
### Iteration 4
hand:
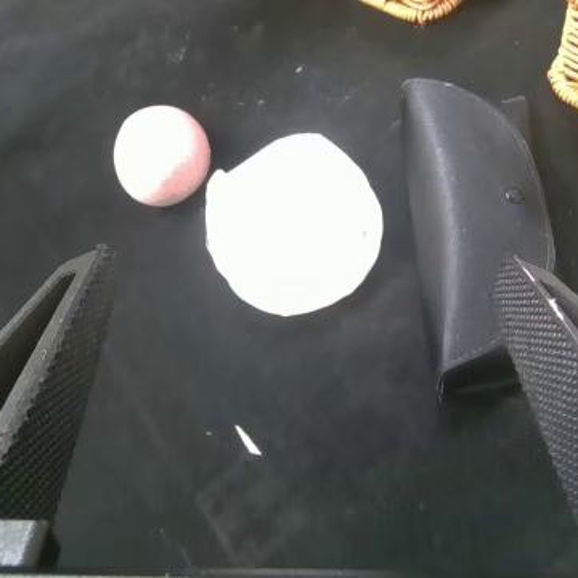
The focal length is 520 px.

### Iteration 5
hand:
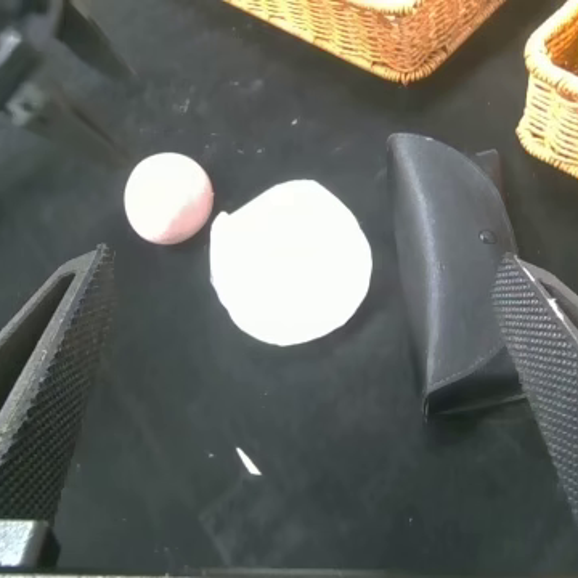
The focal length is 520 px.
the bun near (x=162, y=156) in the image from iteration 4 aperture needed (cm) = 7
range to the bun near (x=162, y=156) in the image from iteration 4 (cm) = 34
